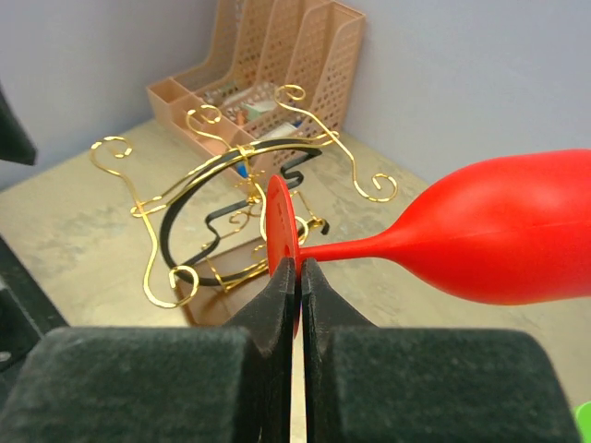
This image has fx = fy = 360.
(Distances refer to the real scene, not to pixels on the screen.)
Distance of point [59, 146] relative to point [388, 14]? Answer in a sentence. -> Point [388, 14] and point [59, 146] are 28.7in apart.
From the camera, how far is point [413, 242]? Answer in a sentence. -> The range from the camera to point [413, 242] is 6.7in.
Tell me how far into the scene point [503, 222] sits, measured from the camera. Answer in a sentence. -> The range from the camera to point [503, 222] is 6.2in.
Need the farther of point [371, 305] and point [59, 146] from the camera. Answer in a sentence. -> Of point [371, 305] and point [59, 146], the camera is farther from point [59, 146].
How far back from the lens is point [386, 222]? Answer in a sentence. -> Looking through the camera, point [386, 222] is about 29.2in away.
